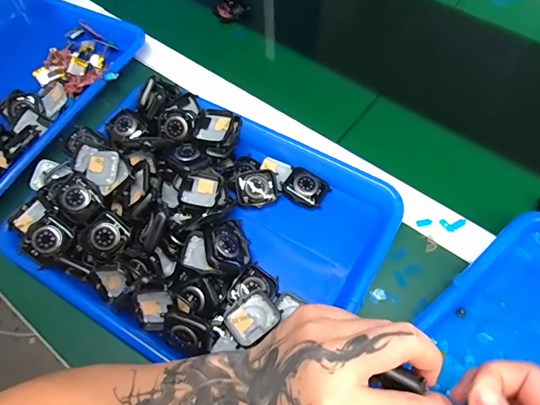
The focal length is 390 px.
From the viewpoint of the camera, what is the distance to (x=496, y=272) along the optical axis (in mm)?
362

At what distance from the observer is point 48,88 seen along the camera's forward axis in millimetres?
486

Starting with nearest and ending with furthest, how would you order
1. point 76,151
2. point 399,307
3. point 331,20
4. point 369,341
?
point 369,341, point 399,307, point 76,151, point 331,20

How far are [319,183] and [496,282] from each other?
0.187 metres

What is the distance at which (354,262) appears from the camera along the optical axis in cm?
37.7

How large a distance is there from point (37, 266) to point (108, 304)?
0.076m

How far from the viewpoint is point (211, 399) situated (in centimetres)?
24.6

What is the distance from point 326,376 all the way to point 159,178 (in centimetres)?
25.2

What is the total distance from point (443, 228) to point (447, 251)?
2.7 cm

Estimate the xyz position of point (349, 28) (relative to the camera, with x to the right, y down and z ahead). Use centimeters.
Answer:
(23.1, -50.2, 113.9)

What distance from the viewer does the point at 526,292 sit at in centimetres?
35.7

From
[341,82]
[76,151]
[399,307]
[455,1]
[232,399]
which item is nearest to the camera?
[232,399]

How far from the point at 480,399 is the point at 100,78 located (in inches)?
18.98

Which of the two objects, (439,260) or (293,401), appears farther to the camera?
(439,260)

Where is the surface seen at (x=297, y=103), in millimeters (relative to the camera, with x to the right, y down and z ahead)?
(90, -321, 1274)

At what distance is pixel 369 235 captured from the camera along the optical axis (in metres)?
0.384

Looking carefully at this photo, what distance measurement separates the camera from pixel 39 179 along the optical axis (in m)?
0.396

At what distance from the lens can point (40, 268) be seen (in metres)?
0.363

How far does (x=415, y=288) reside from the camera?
14.59 inches

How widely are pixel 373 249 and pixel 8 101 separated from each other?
0.451 m

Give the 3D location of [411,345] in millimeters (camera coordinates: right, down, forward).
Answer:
(70, 70, 196)

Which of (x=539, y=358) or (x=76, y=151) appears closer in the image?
(x=539, y=358)

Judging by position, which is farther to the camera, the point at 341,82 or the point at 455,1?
the point at 341,82
